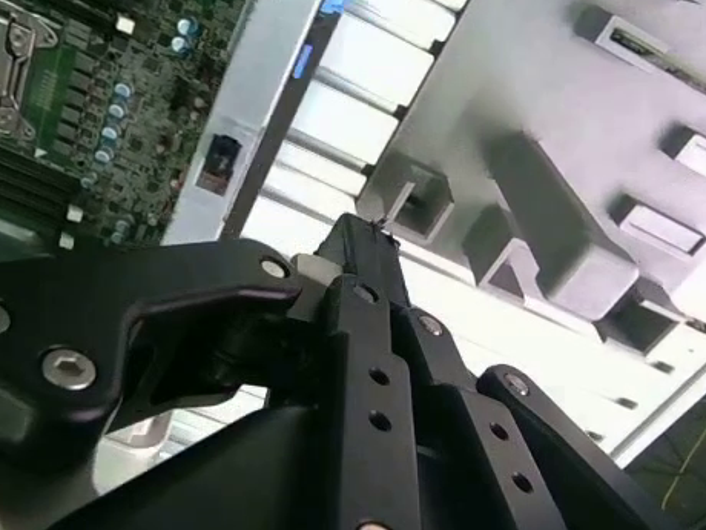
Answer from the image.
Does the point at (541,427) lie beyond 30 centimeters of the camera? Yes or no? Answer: no
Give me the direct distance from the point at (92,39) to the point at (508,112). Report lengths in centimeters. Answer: 22.8 centimeters
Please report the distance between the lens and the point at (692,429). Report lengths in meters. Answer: 1.594 meters
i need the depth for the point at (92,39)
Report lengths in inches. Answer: 12.2 inches
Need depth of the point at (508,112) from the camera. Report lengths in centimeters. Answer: 34.8 centimeters
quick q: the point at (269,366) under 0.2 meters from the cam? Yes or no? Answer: yes
